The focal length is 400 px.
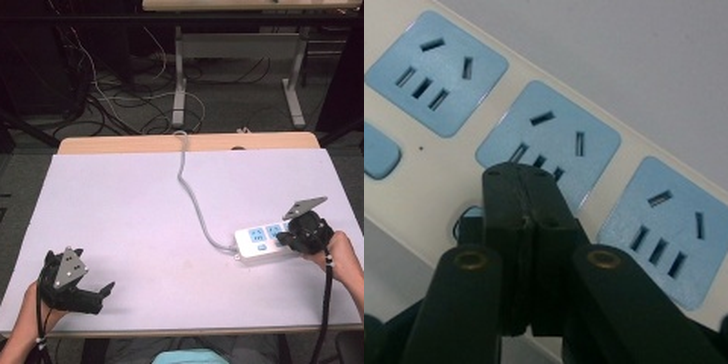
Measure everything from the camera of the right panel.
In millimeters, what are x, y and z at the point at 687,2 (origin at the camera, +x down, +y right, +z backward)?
(-82, 63, -192)

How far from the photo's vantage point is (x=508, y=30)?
0.166m

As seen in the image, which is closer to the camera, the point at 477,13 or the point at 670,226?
the point at 670,226

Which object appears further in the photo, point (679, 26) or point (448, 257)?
point (679, 26)

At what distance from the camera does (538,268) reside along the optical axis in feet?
0.248

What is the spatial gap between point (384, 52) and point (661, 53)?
118mm

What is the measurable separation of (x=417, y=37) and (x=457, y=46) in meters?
0.013

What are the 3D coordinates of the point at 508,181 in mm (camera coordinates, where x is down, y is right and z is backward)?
(0, -9, -90)

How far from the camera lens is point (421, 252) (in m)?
0.104

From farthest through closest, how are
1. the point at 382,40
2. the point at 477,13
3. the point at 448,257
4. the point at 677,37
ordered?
the point at 677,37 → the point at 477,13 → the point at 382,40 → the point at 448,257

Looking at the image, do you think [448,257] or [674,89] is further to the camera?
[674,89]

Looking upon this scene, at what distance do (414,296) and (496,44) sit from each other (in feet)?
0.288

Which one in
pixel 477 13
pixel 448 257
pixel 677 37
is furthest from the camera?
pixel 677 37

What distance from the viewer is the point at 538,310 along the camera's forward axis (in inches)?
3.04

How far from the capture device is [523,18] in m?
0.169

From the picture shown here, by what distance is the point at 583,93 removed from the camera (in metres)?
0.165

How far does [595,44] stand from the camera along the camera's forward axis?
17.4 centimetres

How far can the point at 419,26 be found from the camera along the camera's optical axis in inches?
4.83

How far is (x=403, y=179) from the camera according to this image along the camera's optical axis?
4.25 inches

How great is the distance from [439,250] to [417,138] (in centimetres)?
3.3

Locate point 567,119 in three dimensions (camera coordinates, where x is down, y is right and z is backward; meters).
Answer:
(-0.020, 0.006, -0.126)

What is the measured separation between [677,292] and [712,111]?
9.0 centimetres

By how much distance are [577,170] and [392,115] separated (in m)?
0.058
